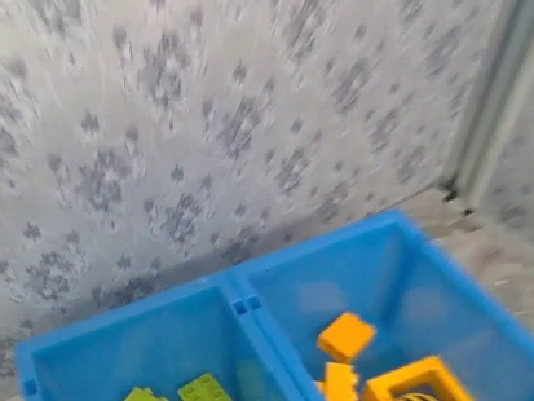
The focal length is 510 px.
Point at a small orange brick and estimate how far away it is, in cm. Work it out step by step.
Position in the image: (347, 338)
Edges: (329, 354), (362, 321)
Apparent size = √((362 − 329)² + (354 − 321)²) = 47 px
Actual size ≈ 4.2 cm
Distance from the camera = focal length × actual size ÷ apparent size = 510 × 4.2 ÷ 47 = 45.6 cm
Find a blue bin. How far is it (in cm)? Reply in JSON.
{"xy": [246, 322], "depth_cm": 33.5}
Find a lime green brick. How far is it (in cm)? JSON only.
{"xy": [203, 396], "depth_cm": 40.9}
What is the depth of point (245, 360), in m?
0.36
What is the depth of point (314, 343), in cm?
45.0
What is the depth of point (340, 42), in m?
0.40
